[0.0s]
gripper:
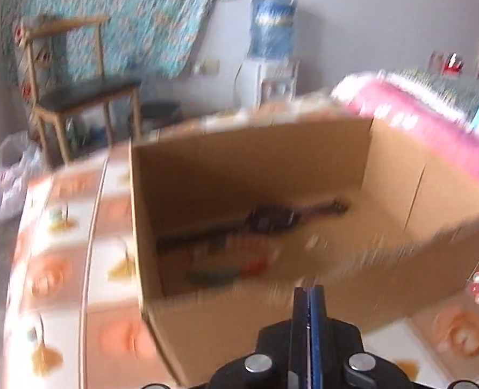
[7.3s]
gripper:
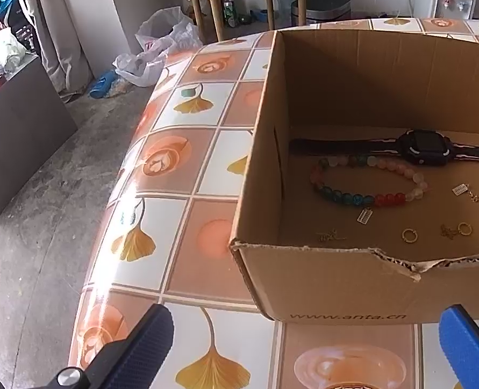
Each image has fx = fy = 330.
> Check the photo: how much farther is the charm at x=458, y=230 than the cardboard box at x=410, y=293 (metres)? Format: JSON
{"estimate_m": 0.081}
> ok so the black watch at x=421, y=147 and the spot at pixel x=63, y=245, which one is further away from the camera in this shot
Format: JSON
{"estimate": "spot at pixel x=63, y=245"}
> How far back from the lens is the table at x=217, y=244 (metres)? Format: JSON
{"estimate_m": 0.274}
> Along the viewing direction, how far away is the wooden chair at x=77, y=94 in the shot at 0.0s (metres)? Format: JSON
{"estimate_m": 1.191}
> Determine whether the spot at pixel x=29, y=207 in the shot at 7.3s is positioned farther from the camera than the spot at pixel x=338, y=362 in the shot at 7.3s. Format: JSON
{"estimate": true}
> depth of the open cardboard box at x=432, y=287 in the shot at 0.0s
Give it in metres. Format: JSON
{"estimate_m": 0.244}
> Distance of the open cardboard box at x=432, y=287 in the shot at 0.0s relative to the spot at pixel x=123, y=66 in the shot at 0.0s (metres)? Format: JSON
{"estimate_m": 1.874}
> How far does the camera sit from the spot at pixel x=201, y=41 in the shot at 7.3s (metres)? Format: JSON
{"estimate_m": 1.390}
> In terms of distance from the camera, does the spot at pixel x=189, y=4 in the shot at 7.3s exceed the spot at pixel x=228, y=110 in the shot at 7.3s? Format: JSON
{"estimate": true}
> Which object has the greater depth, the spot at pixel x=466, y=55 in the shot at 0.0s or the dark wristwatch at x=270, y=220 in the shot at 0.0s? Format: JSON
{"estimate": "spot at pixel x=466, y=55 in the shot at 0.0s"}
